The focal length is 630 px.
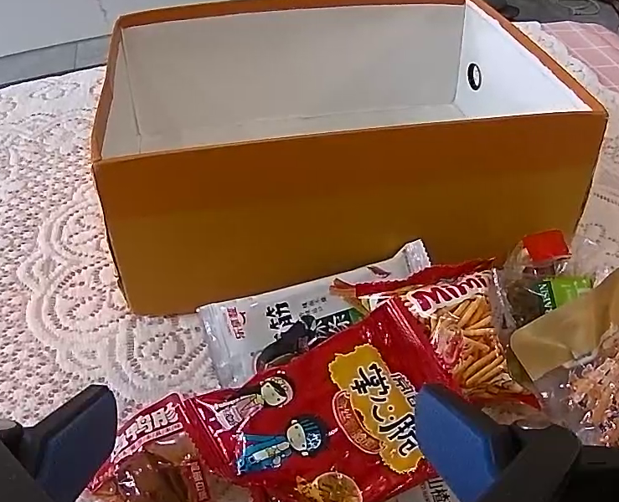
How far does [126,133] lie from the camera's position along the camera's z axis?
16.73 inches

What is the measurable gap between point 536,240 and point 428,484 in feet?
0.549

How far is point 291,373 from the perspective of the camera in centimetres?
27.7

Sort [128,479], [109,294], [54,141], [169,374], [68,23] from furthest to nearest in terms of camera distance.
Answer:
[68,23] → [54,141] → [109,294] → [169,374] → [128,479]

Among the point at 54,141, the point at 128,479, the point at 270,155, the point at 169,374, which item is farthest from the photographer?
the point at 54,141

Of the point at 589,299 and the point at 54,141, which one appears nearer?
the point at 589,299

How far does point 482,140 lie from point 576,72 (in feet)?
1.281

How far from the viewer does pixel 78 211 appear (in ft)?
1.480

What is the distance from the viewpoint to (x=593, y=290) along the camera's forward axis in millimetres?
316

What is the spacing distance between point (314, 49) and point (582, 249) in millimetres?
261

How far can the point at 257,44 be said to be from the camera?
0.479 meters

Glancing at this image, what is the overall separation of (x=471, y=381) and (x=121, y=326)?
20.7 cm

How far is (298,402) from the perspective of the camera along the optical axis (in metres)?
0.269

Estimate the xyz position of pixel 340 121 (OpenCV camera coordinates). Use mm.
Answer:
(27, -110, 528)

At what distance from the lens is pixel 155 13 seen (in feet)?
1.473

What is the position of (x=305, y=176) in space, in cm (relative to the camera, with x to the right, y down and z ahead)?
(-0.2, -3.9, 32.1)

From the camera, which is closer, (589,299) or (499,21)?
(589,299)

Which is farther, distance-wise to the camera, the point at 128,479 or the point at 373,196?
the point at 373,196

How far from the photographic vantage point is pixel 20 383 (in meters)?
0.335

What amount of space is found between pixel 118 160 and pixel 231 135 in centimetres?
22.7

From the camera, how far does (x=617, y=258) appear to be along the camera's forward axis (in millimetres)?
415

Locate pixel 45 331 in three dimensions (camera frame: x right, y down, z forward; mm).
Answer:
(-164, 51, 365)

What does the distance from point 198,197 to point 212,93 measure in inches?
8.24
